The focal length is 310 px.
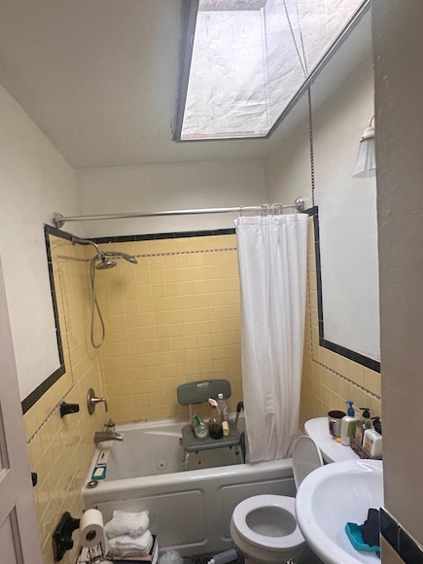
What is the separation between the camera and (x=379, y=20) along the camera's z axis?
1.97ft

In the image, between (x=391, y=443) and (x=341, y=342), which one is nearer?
(x=391, y=443)

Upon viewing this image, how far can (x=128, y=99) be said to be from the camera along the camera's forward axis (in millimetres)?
1520

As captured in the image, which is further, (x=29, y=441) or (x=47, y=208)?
(x=47, y=208)

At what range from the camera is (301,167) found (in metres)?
2.01

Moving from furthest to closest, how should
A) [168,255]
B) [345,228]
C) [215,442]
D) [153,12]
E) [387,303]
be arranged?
1. [168,255]
2. [215,442]
3. [345,228]
4. [153,12]
5. [387,303]

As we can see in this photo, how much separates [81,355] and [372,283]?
1764mm

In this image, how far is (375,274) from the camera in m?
1.41

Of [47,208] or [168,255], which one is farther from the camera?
[168,255]

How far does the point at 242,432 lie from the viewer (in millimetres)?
2296

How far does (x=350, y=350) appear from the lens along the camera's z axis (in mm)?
1614

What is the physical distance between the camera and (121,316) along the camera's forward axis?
2442 millimetres

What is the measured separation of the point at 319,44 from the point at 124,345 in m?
2.15

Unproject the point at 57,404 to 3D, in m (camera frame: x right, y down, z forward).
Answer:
(-0.78, 0.62, 1.50)

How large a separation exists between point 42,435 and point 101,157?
70.3 inches

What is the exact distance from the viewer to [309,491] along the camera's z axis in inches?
41.5

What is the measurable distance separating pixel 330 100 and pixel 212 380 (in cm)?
197

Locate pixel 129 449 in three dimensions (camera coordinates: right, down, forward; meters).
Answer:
(-0.63, 1.30, 2.28)

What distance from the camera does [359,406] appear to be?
1.52m

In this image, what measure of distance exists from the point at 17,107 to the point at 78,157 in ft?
2.37

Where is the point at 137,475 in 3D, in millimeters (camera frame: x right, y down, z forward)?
(-572, 1500, 2269)

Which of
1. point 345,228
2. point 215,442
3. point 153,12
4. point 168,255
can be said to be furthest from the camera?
point 168,255

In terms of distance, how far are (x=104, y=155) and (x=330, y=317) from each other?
5.93 ft
